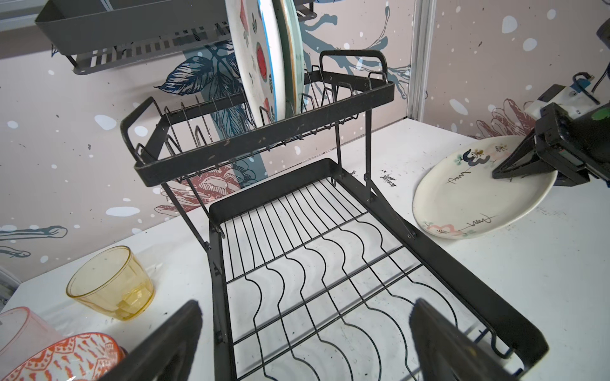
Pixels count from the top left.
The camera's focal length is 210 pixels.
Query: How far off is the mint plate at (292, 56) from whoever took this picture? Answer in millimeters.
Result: Roughly 179 mm.
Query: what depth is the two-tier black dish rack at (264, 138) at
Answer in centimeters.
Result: Roughly 19.6 cm.
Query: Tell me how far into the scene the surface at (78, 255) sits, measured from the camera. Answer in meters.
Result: Depth: 0.528 m.
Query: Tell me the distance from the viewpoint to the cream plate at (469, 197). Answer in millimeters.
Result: It's about 380 mm away.
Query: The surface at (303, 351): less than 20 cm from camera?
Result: no
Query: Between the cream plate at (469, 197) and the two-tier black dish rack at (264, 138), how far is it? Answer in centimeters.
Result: approx 38.2 cm
